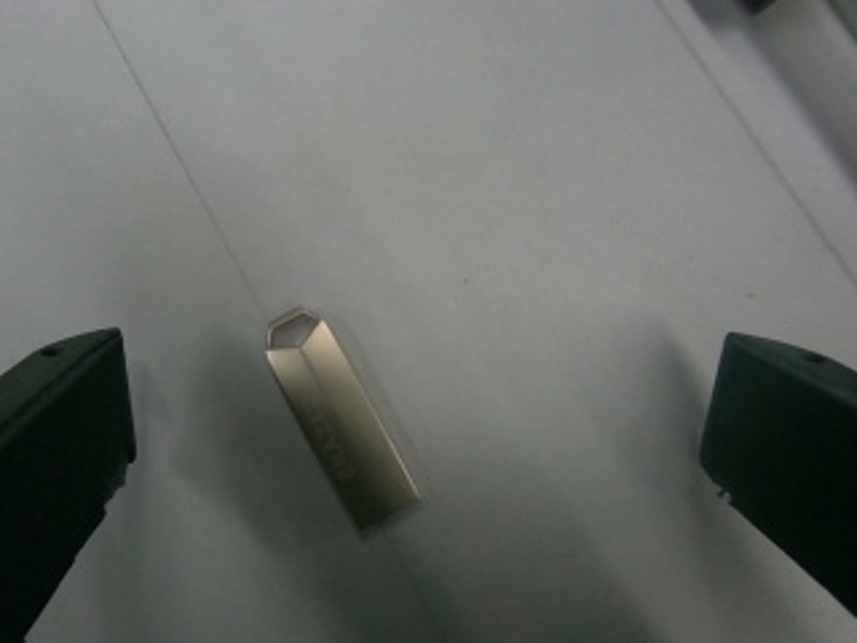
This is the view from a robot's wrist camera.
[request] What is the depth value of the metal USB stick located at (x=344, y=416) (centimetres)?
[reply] 10.3 cm.
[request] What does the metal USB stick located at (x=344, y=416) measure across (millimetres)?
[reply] 13 mm.
